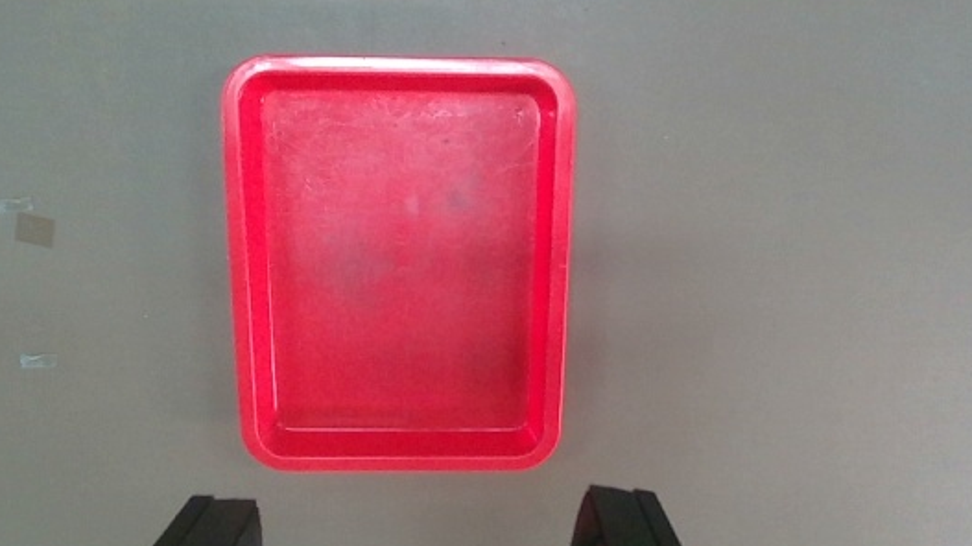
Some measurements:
To fit around the red tray, the fingers should spread two hundred sixty-four millimetres.
From the viewpoint of this photo, the red tray is five hundred seventy-five millimetres away.
